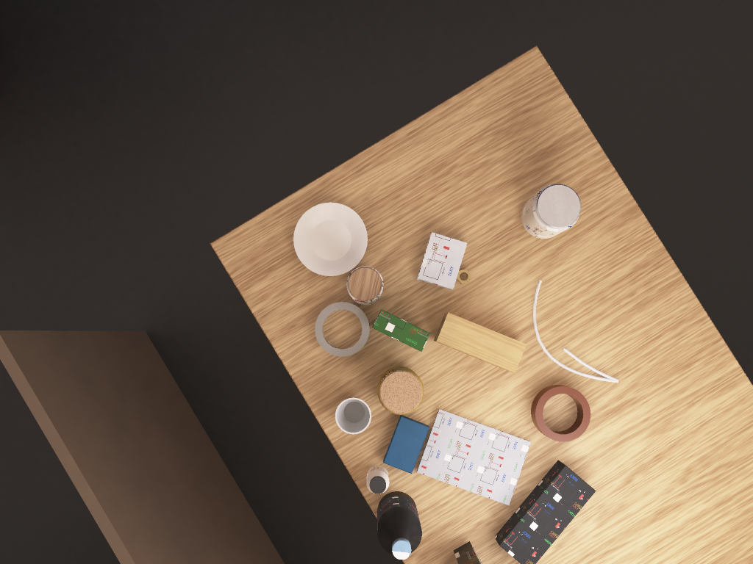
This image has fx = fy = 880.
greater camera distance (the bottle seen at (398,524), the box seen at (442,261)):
the box
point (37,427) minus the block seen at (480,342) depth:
2.4 feet
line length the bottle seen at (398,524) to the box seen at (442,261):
1.7 feet
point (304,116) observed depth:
7.9 feet
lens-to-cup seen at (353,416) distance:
5.6 feet
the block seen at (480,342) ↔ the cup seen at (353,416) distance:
0.9 feet
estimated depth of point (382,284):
5.2 feet
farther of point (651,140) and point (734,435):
point (651,140)
